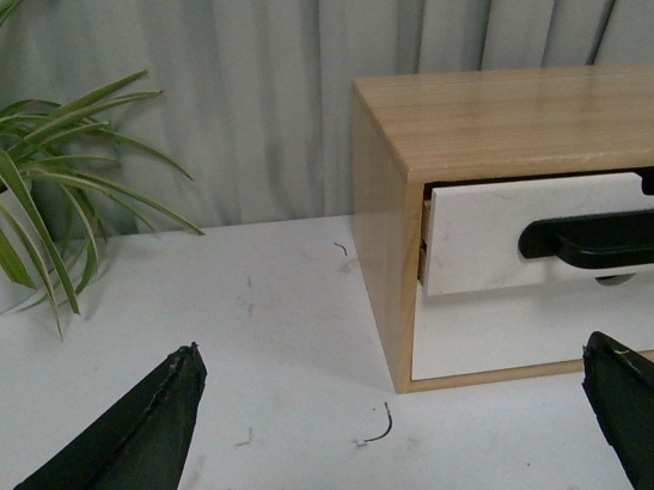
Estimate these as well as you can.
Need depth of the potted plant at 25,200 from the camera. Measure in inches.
The potted plant at 25,200 sits about 18 in away.
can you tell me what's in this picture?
a robot gripper's black fingers reach over a scuffed white surface with a wood-look cabinet on the right, a leafy green plant on the left and a pale grey curtain behind.
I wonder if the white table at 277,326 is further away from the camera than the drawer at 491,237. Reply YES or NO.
YES
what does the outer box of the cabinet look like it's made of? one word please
wood
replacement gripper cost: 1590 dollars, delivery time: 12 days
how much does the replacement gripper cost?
the replacement gripper costs 1590 dollars.
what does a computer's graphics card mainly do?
it mainly renders the images and video that get shown on the screen.
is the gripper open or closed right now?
the gripper is open, with its two black fingers spread wide apart.
